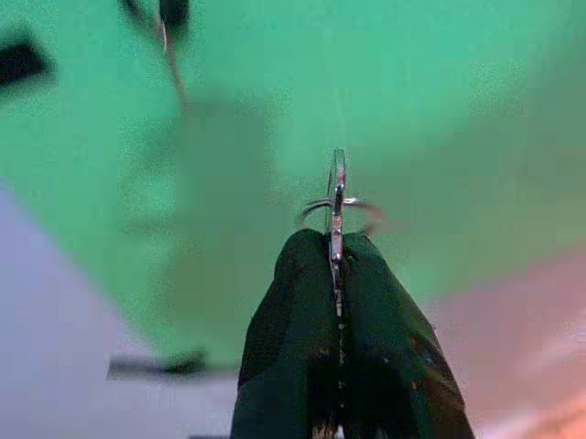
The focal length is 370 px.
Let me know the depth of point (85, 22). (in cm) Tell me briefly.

The depth is 13.4cm.

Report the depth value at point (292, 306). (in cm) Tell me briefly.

Somewhere near 6.9cm.

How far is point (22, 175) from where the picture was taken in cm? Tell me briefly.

16.6cm or so.

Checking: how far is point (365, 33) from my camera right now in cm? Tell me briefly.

Its depth is about 16.4cm.

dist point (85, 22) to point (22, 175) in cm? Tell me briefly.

About 7.6cm.

